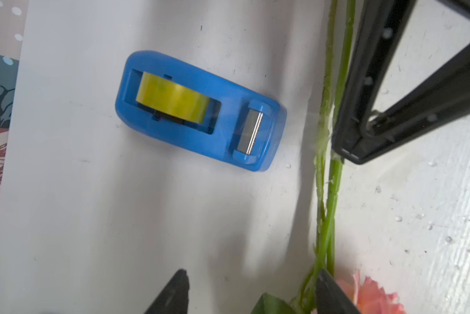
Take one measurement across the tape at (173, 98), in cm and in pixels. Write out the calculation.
Actual size ~ 1.9 cm
Edge pixels: (166, 114), (178, 84)
Apparent size = sqrt((178 - 166)**2 + (114 - 84)**2) = 32 px
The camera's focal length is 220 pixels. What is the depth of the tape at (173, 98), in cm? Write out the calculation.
Distance = focal length * actual size / apparent size = 220 * 1.9 / 32 = 13.1 cm
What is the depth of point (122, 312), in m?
0.222
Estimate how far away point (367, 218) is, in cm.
15.6
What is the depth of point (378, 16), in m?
0.066
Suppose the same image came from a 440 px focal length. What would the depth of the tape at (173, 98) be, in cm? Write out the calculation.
Distance = focal length * actual size / apparent size = 440 * 1.9 / 32 = 26.1 cm
